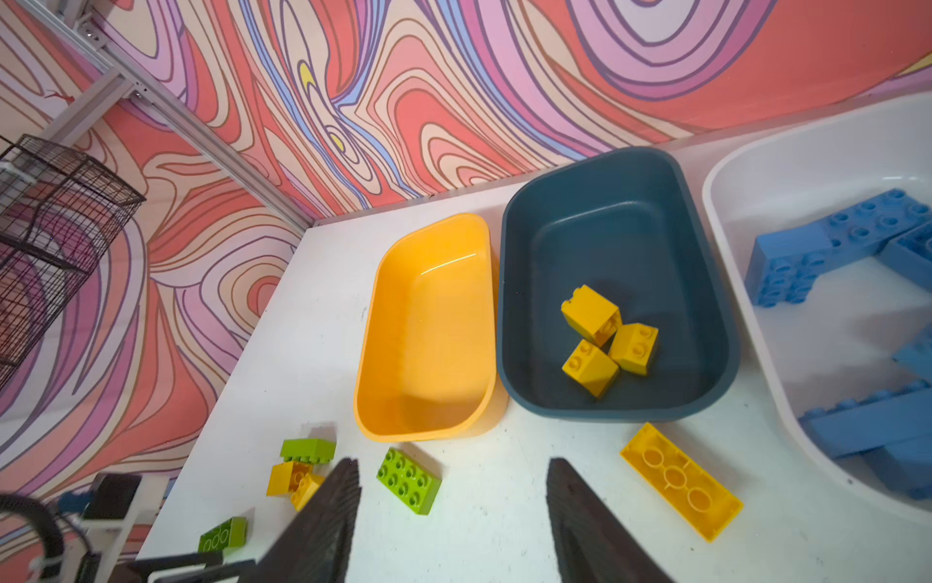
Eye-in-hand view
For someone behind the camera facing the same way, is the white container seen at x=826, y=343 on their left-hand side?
no

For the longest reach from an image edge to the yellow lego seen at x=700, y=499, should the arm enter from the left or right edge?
left

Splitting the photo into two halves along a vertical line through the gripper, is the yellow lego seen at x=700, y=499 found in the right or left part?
right

